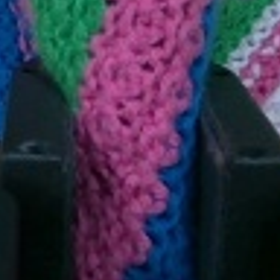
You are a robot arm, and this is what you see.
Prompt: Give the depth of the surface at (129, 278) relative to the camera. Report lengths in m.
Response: approximately 0.085 m

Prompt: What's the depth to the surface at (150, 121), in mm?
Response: approximately 84 mm

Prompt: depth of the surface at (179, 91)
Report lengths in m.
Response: approximately 0.084 m

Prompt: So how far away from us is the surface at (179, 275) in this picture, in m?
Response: approximately 0.085 m

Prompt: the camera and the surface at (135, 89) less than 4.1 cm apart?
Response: no

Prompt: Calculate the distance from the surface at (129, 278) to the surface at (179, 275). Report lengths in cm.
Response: approximately 0.6 cm

